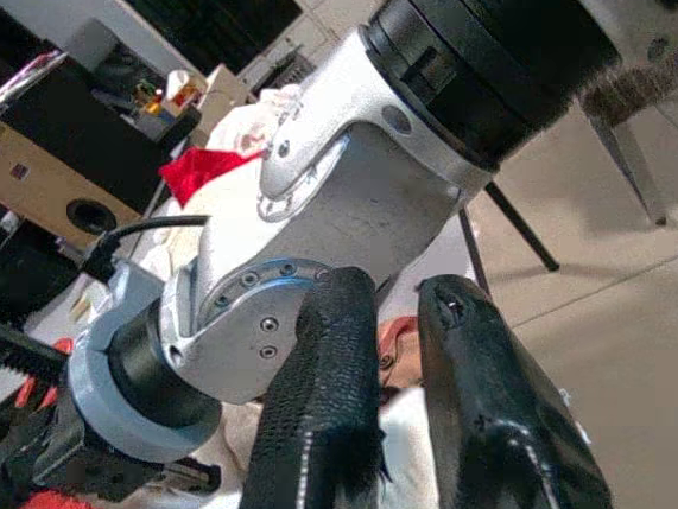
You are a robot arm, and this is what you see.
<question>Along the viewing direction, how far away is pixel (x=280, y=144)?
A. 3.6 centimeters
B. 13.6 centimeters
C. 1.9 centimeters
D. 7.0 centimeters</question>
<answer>B. 13.6 centimeters</answer>
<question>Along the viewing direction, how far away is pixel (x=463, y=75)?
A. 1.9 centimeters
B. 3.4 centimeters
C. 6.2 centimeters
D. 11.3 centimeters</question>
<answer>D. 11.3 centimeters</answer>
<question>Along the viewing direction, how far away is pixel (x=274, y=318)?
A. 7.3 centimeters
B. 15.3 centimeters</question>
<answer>B. 15.3 centimeters</answer>
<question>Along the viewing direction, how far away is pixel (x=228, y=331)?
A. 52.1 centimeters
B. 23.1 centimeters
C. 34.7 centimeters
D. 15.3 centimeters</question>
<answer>D. 15.3 centimeters</answer>
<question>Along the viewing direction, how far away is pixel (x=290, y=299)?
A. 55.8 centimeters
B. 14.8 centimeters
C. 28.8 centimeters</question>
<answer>B. 14.8 centimeters</answer>
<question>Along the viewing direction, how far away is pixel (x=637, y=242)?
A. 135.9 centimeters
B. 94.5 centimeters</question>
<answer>B. 94.5 centimeters</answer>
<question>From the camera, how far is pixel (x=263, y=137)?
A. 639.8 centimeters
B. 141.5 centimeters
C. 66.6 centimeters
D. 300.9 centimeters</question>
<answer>C. 66.6 centimeters</answer>
